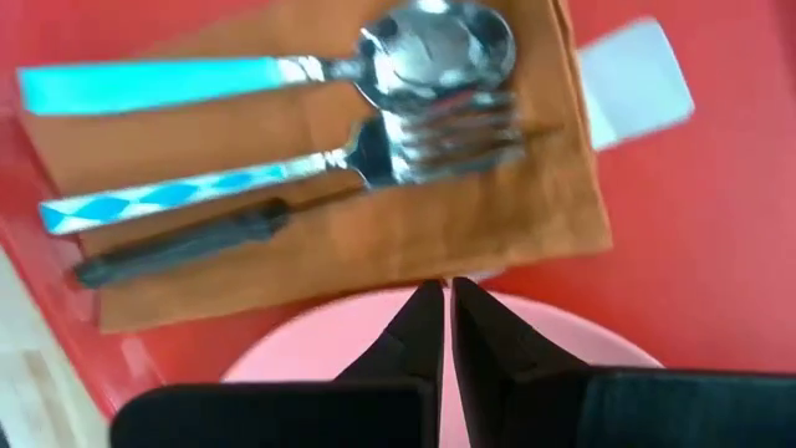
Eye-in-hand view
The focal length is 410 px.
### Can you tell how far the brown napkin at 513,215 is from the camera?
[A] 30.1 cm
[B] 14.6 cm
B

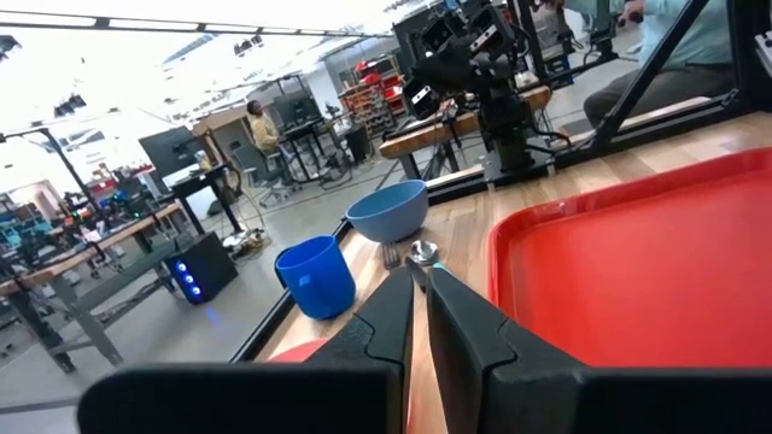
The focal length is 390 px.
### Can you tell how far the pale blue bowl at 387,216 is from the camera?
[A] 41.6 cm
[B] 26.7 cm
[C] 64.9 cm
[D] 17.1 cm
C

